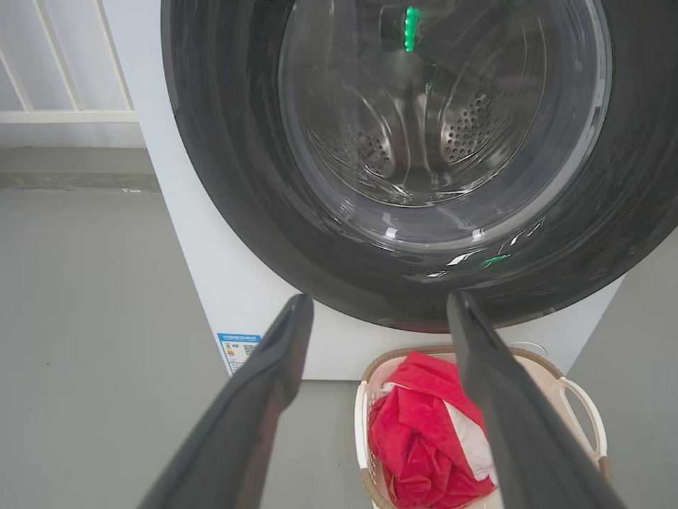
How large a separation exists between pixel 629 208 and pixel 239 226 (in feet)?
1.367

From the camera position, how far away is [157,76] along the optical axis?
35.7cm

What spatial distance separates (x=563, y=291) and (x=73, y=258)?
3.721ft

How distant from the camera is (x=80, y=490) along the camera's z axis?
1.710 feet

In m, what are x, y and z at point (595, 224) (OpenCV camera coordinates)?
(0.274, -0.032, 0.336)

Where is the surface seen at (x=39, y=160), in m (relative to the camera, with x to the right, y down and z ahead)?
(-0.997, -0.313, 1.209)

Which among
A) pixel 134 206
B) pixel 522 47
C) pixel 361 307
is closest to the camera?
pixel 522 47

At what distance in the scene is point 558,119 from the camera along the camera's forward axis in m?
0.331

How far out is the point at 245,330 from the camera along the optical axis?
560 millimetres

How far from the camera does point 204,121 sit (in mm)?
345

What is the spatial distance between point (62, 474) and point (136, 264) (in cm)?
51.3

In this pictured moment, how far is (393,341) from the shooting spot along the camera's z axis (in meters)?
0.538

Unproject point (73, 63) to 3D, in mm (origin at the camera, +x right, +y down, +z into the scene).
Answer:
(-800, -575, 1072)

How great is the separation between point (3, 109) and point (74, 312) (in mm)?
875

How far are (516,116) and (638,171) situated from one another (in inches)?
5.20

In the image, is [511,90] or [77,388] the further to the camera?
[77,388]

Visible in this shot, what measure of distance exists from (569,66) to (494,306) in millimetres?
269

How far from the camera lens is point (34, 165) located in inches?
46.74

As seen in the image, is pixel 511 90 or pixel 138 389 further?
pixel 138 389

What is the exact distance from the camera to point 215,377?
26.07 inches

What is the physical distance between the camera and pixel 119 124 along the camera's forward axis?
46.28 inches

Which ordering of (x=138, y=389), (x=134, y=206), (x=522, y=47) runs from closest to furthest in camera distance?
(x=522, y=47)
(x=138, y=389)
(x=134, y=206)

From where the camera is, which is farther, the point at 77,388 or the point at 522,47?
the point at 77,388
